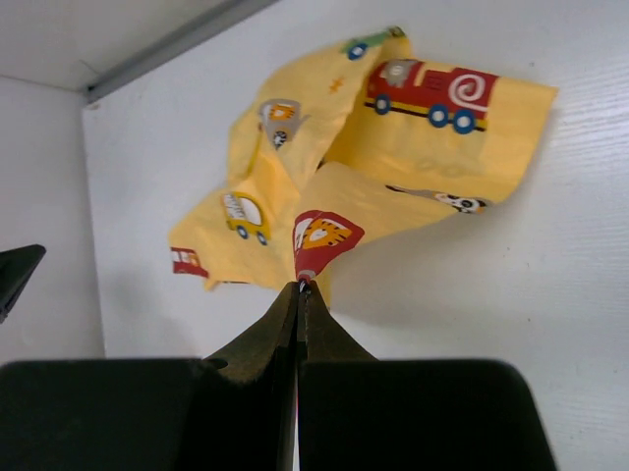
Operator: Please compare the surface at 278,273 and the surface at 405,338 and say which is nearer to the camera.
A) the surface at 405,338
B) the surface at 278,273
Robot: A
Operator: i need the depth for the surface at 449,248
A) 34 cm
B) 68 cm
Robot: A
Operator: At what distance from the camera does the surface at 41,110 appear?
A) 68 cm
B) 228 cm
C) 124 cm
Robot: A
Operator: Which is closer to the camera if you compare the surface at 259,343 and the surface at 408,37?
A) the surface at 259,343
B) the surface at 408,37
Robot: A
